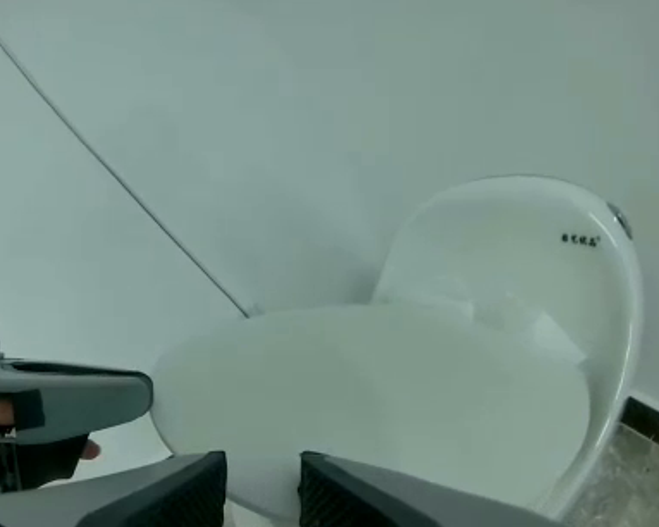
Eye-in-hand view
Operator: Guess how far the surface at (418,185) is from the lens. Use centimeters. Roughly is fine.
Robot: Approx. 79 cm.
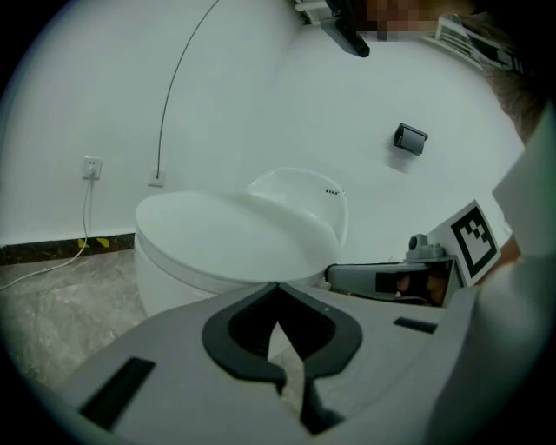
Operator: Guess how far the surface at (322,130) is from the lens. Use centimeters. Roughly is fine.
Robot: Approx. 74 cm.
